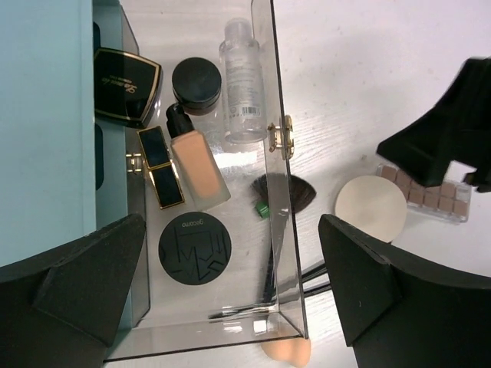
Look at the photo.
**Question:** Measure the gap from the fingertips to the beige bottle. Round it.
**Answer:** 5 inches

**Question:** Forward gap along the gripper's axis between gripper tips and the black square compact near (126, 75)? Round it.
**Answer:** 7 inches

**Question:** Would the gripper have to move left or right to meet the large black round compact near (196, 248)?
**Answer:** left

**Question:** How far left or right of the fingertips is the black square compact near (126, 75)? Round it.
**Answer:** left: 4 inches

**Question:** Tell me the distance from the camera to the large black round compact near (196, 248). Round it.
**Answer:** 10 inches

